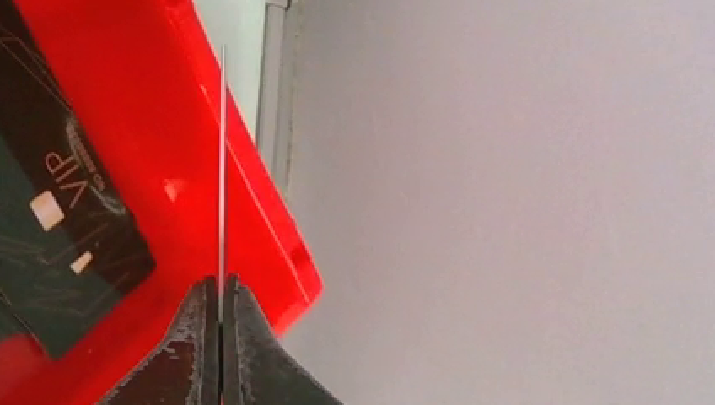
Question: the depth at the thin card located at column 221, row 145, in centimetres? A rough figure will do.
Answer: 20

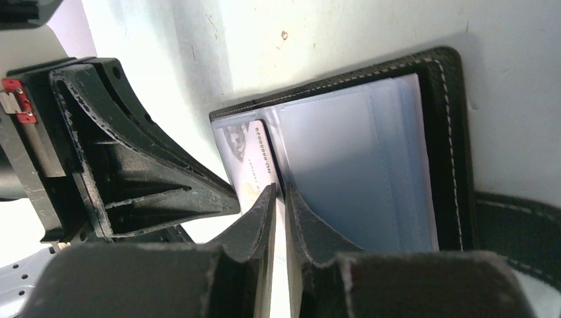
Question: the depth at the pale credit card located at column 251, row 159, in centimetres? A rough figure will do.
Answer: 16

